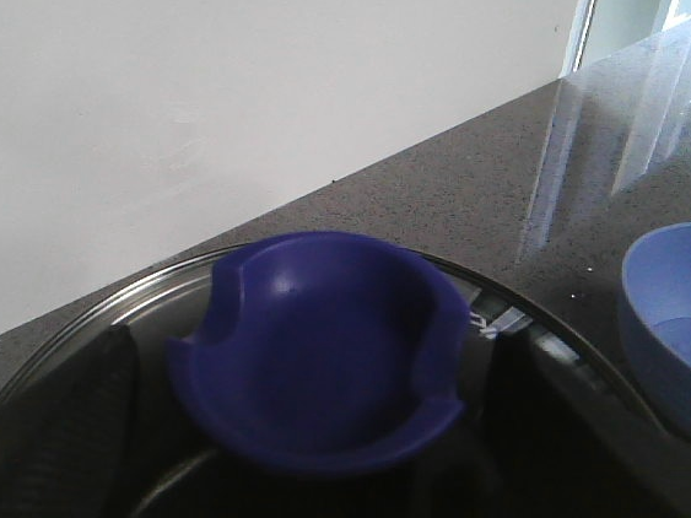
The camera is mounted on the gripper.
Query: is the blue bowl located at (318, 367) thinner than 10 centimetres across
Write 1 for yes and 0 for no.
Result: 1
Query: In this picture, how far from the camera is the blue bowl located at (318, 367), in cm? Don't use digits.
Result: Twelve centimetres
